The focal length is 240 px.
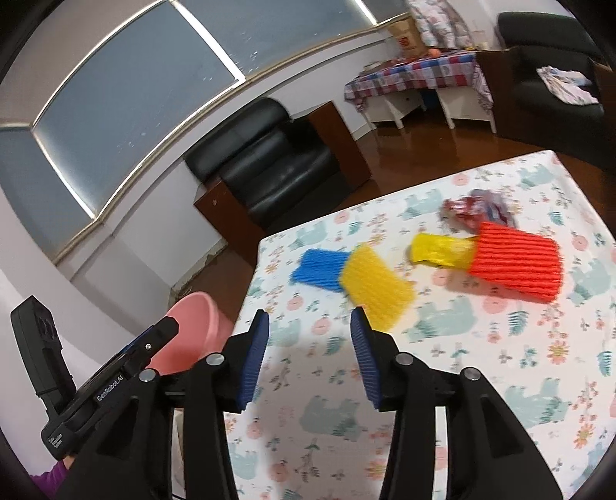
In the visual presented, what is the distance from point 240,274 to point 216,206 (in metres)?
0.546

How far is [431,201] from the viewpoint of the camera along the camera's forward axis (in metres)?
0.275

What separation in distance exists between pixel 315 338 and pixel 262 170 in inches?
55.82

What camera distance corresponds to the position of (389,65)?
1380 mm

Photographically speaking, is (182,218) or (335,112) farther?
(182,218)

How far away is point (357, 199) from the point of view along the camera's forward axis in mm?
1321

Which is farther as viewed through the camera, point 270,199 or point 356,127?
point 356,127

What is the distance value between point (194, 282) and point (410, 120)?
2.359 metres

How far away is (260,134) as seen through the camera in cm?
148.0

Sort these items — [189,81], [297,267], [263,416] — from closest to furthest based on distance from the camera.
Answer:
[263,416], [297,267], [189,81]

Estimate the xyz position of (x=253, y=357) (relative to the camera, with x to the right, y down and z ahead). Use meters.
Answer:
(-0.022, 0.042, 0.087)

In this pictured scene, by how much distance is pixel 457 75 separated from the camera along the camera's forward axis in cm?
87.6

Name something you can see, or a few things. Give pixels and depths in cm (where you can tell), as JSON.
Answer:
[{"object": "red foam sleeve", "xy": [516, 265]}, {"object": "yellow foam sleeve", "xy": [377, 289], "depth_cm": 20.3}, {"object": "blue ribbed foam sleeve", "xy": [320, 267], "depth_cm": 30.3}, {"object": "animal-print cloth", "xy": [475, 352], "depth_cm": 14.2}]

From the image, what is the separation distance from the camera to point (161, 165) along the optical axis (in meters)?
1.413

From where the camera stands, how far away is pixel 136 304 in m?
1.288

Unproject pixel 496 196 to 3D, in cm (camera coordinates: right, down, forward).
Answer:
(18.9, -5.8, 18.0)

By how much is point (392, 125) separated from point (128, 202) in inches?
91.78

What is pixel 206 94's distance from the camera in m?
1.352
